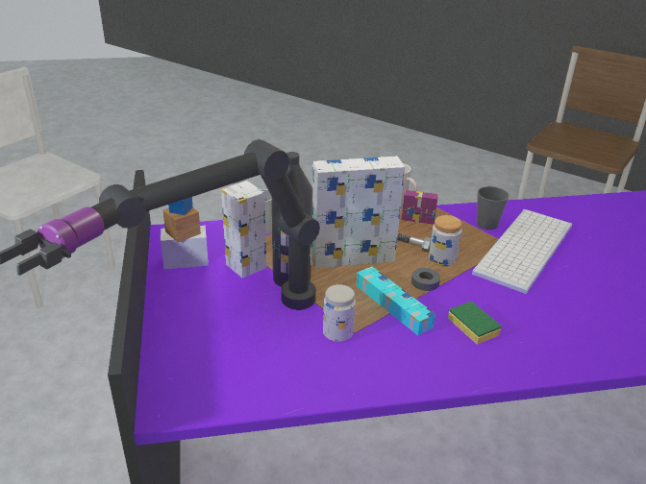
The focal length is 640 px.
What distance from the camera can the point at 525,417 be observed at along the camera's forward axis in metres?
2.256

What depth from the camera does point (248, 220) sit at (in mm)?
1408

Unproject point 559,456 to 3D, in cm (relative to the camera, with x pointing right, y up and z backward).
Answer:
(77.6, -70.4, -211.8)

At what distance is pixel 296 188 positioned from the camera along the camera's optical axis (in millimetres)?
1319

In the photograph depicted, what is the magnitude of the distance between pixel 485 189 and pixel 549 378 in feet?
1.998

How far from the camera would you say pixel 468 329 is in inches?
51.94

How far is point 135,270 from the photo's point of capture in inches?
49.97

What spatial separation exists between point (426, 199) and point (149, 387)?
853 millimetres

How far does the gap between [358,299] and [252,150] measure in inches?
17.53

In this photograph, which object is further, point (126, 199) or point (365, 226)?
point (365, 226)

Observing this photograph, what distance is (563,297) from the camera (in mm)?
1453

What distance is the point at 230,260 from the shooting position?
4.905 feet

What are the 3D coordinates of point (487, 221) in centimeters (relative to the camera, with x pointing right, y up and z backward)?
(42.7, 5.4, -167.1)

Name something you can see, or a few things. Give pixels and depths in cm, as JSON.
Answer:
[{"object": "box", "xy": [419, 206], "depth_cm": 168.2}, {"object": "keyboard", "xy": [523, 251], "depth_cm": 157.7}, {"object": "sponge", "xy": [474, 322], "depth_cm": 132.8}, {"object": "jar", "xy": [445, 240], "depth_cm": 149.2}]

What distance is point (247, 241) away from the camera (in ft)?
4.706

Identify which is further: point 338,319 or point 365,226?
point 365,226

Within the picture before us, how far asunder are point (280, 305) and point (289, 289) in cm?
4.5

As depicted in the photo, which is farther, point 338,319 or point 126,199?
point 338,319
